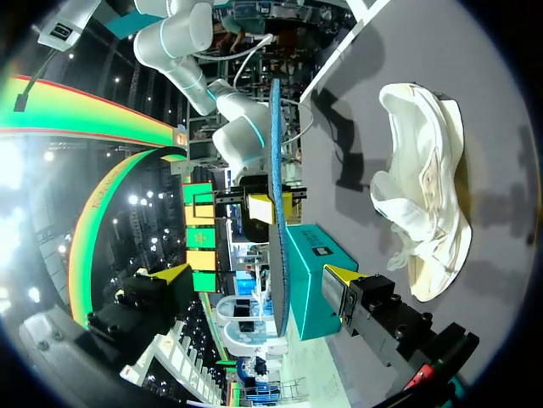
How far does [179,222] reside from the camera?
23.225 ft

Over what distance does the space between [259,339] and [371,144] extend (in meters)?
6.034

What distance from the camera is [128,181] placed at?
12.388 feet

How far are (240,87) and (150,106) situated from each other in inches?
196.25

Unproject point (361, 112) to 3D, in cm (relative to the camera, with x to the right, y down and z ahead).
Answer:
(23.7, -22.4, 35.6)

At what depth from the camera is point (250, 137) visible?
0.381 m

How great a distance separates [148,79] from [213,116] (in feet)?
16.633

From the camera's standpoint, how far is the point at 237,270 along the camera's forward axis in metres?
6.757

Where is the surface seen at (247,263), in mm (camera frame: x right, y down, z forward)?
(-724, 2380, 6811)

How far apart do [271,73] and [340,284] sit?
2.910 metres

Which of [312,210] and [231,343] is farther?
[231,343]

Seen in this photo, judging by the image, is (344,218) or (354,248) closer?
(354,248)

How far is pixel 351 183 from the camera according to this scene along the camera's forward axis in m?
0.457

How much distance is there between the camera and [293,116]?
2.367 metres

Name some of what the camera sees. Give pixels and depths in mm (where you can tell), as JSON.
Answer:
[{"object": "insole", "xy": [277, 212], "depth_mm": 154}, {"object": "shoe", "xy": [424, 195]}]

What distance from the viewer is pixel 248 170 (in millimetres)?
351

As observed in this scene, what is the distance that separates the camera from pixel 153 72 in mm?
4211

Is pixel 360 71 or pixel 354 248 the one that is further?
pixel 354 248
